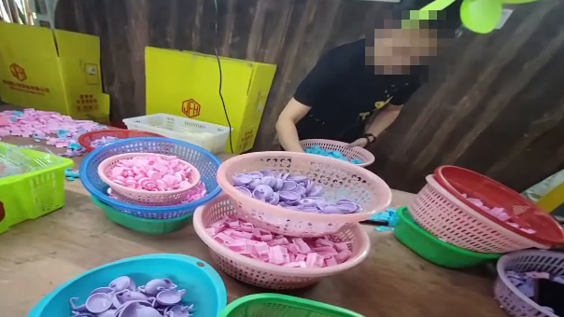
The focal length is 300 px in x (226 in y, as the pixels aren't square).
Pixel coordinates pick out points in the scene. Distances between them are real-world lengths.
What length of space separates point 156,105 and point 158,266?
1878mm

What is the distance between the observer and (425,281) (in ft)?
2.31

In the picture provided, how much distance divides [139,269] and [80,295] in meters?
0.11

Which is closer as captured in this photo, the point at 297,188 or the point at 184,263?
the point at 184,263

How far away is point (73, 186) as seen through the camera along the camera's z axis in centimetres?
78.8

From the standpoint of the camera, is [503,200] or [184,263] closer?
[184,263]

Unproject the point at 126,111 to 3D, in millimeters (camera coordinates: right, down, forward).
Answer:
(-1409, -574, 2713)

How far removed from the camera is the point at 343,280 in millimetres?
631

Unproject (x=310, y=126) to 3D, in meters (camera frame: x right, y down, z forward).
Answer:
(0.111, -0.178, 1.458)

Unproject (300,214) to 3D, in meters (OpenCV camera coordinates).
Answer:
(0.033, 0.128, 0.519)

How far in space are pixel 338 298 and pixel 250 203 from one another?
329 millimetres

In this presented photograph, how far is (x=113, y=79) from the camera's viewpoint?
2645 millimetres

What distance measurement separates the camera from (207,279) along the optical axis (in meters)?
0.43

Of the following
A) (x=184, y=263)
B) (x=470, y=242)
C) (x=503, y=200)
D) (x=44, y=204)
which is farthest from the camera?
(x=503, y=200)

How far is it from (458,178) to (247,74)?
125.8cm

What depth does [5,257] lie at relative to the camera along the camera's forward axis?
458 mm

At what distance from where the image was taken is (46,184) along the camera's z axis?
603 millimetres

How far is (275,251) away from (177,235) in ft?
0.94

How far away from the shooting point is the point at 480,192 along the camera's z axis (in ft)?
3.13

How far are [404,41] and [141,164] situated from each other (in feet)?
2.61

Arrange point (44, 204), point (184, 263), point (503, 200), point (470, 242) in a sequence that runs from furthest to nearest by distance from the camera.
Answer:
point (503, 200), point (470, 242), point (44, 204), point (184, 263)

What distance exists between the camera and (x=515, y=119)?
2005 millimetres
